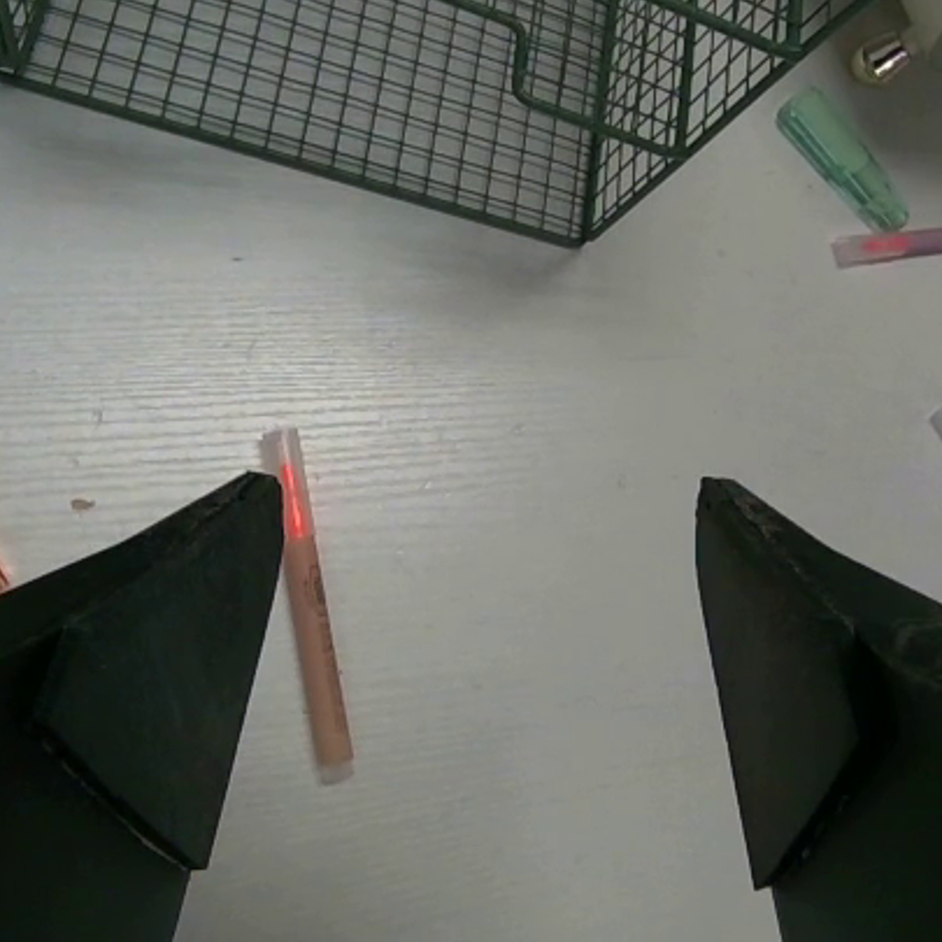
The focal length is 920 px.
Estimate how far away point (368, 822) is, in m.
0.31
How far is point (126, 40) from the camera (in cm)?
33.8
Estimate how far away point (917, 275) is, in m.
0.46
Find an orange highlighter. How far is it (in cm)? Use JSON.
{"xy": [284, 450], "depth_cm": 32.4}
